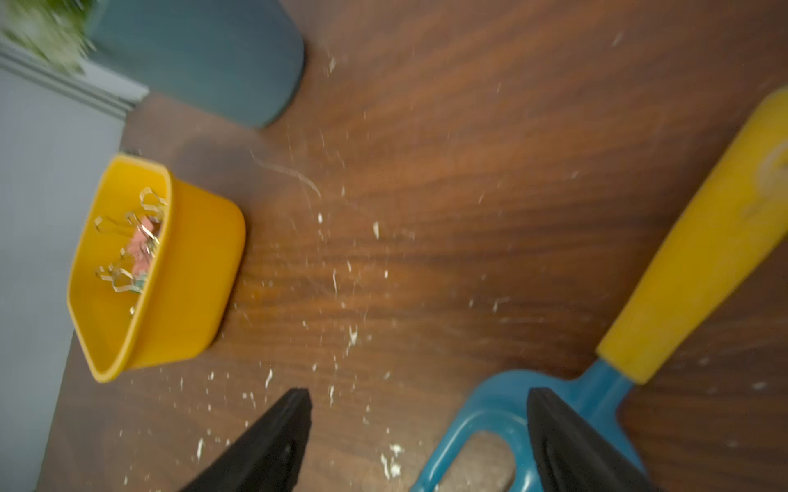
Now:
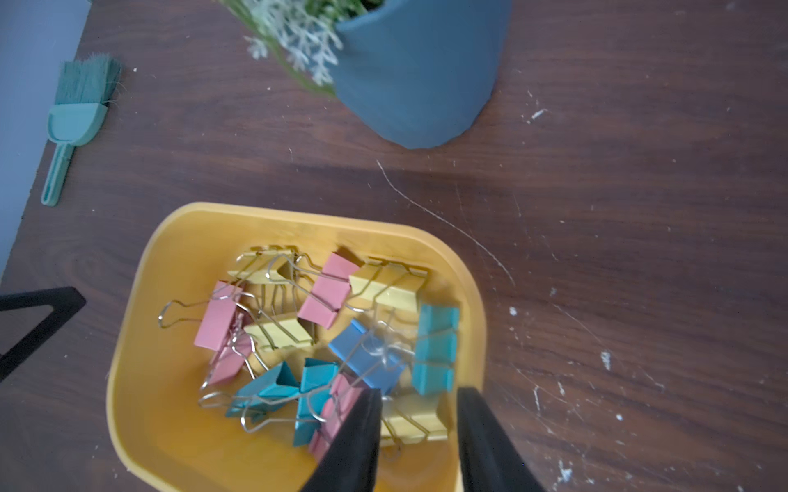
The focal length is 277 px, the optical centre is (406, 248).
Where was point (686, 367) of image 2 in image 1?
[421, 205]
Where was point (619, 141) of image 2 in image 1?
[375, 53]
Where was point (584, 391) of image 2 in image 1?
[358, 257]
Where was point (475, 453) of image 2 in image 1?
on the gripper
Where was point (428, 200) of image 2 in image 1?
[271, 160]
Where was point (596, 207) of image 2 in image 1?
[362, 110]
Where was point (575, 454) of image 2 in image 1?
[355, 312]
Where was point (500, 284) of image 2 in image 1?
[309, 199]
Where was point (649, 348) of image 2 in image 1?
[397, 201]
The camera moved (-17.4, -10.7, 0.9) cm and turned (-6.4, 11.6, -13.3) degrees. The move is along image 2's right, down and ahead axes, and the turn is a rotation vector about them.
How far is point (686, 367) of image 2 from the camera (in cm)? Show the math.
Match in image 1: (421, 205)
Lens distortion: small
Without the rotation = (421, 205) rotated by (6.4, -11.6, 13.3) degrees = (378, 171)
Disparity in x = 378 - 686 = -308 px
Pixels from centre = 378 - 406 = -28 px
Depth = (focal length · move right - pixels from centre · move ahead) / disparity = (277 · (-17.4) - (-28) · 0.9) / (-308) = (-4819.8 - (-25.2)) / (-308) = -4794.6 / (-308) = 15.6 cm
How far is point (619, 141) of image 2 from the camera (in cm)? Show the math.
Match in image 1: (375, 53)
Lens distortion: small, but non-square pixels can throw off triangulation
Depth by eye ≈ 18.6 cm
